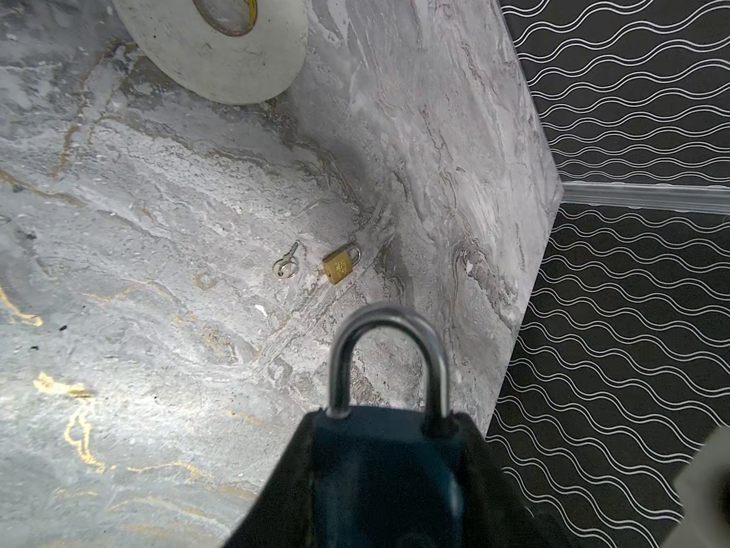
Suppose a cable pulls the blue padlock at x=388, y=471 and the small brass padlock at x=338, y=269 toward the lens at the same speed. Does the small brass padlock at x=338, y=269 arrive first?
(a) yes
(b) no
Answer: b
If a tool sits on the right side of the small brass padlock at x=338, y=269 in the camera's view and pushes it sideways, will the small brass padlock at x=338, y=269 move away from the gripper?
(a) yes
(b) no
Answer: a
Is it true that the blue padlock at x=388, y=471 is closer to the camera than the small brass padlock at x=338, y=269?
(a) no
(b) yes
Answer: b
